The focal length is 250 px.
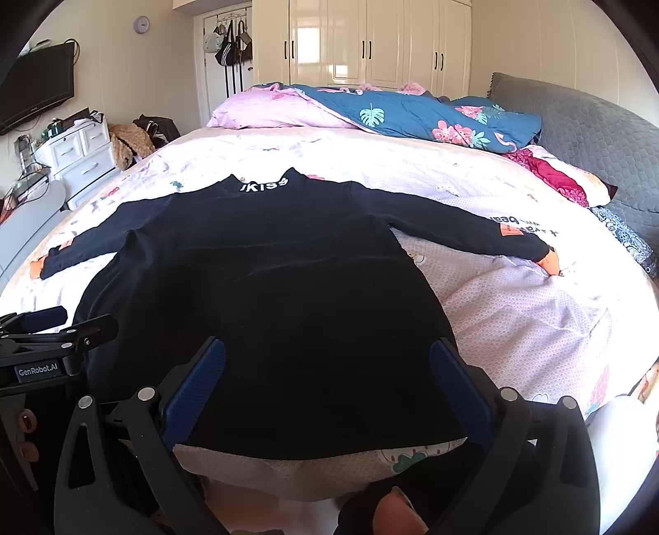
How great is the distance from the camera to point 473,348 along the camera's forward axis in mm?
186

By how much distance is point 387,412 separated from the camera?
6.03 inches

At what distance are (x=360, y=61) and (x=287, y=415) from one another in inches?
116.22

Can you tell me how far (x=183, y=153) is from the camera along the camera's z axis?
67.6 cm

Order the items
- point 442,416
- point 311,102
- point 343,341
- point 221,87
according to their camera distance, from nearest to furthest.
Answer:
point 442,416 → point 343,341 → point 311,102 → point 221,87

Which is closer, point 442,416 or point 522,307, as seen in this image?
point 442,416

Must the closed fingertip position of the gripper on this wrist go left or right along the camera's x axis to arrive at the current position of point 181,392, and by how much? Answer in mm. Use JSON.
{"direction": "left", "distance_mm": 50}

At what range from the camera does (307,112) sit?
107.5 centimetres

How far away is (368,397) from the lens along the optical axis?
162mm

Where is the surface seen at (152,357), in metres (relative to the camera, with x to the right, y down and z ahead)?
(-0.160, 0.080, 0.180)

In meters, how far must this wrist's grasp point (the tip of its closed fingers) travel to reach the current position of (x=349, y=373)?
0.063

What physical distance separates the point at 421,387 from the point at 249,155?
68.2 centimetres

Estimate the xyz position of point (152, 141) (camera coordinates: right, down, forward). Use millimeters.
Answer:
(-1504, -1107, 1567)

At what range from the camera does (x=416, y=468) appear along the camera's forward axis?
5.03 inches

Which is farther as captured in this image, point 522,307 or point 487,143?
point 487,143

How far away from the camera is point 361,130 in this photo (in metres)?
1.027

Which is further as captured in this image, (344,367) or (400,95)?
(400,95)

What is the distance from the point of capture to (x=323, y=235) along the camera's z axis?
324 mm

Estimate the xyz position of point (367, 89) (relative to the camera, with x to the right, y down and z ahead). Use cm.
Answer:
(21.2, -96.9, 109.4)

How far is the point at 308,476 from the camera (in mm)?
128

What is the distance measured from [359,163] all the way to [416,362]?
1.758ft

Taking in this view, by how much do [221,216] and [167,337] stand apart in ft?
0.753

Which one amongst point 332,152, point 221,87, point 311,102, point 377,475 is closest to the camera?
point 377,475

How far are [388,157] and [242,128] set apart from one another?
95.3 centimetres

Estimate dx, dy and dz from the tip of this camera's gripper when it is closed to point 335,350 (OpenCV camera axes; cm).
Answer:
(0.5, 2.6, 6.0)

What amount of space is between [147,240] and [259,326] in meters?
0.258

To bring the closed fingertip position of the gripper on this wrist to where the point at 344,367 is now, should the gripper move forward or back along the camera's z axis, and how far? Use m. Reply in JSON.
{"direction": "forward", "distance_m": 0.050}
